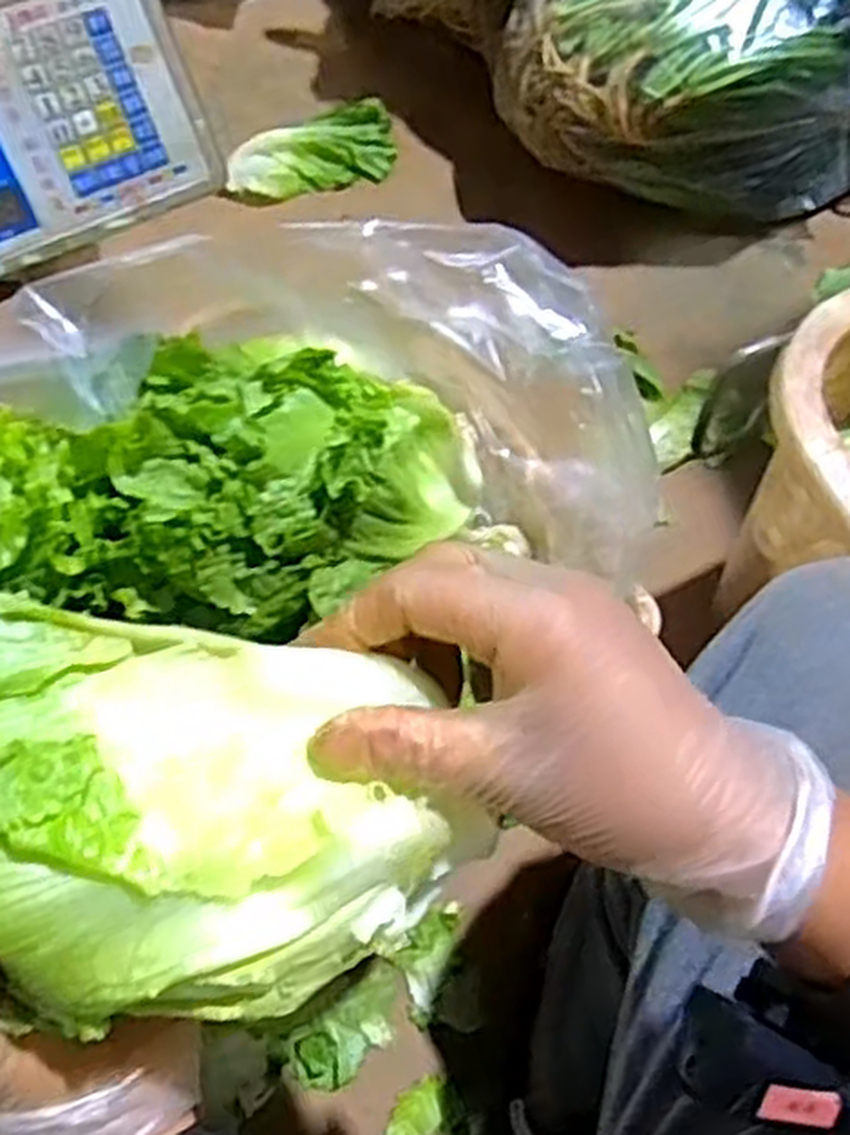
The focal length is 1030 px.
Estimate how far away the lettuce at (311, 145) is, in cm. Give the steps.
Edges: (226, 172), (396, 137)
Real size ≈ 17.9 cm
Apparent size = √((396 - 226)² + (172 - 137)²) = 174 px
Distance from the camera = focal length · real size / apparent size = 1030 · 17.9 / 174 = 106.0 cm
